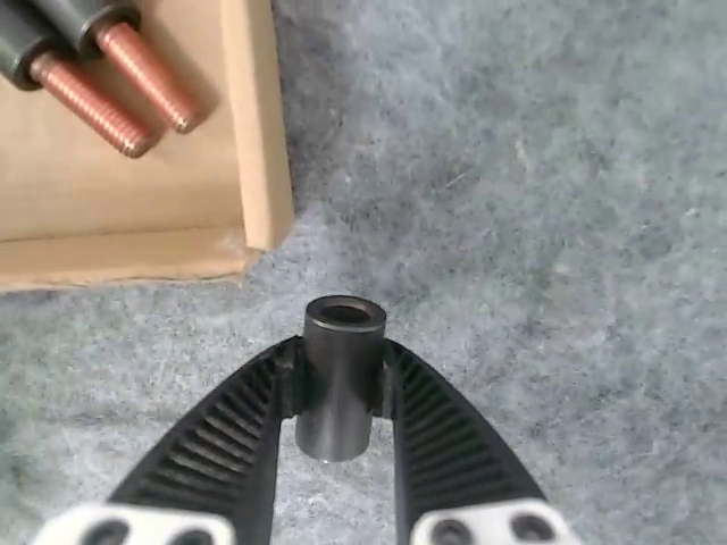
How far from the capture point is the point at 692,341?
0.15 metres

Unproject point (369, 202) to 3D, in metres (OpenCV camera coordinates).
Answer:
(-0.002, -0.020, 0.144)

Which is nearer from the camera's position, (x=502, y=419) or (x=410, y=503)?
(x=410, y=503)

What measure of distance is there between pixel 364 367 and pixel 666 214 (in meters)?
0.09

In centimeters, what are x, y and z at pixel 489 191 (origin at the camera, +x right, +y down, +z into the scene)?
(3.1, -2.3, 14.1)

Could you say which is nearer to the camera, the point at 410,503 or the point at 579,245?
the point at 410,503

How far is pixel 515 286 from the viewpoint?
5.76 inches

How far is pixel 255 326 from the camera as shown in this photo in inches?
6.00

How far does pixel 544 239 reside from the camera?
5.63 inches

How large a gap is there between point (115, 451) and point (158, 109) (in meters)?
0.10

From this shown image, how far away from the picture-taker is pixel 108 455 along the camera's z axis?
16.1 centimetres

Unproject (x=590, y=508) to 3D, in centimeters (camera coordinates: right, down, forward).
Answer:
(6.6, 7.2, 15.8)

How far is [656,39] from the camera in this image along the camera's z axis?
0.13m

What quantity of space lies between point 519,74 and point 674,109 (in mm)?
41

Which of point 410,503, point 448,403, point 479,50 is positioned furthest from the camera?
point 479,50

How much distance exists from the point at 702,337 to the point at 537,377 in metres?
0.05

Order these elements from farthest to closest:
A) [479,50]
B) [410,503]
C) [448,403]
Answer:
[479,50] → [448,403] → [410,503]

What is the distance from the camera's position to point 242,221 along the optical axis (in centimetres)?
14.5

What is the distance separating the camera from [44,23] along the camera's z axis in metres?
0.13

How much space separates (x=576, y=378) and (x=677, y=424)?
0.03 meters

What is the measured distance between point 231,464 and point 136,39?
0.356 ft

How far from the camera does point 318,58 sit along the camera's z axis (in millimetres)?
136

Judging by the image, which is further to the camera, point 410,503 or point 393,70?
point 393,70
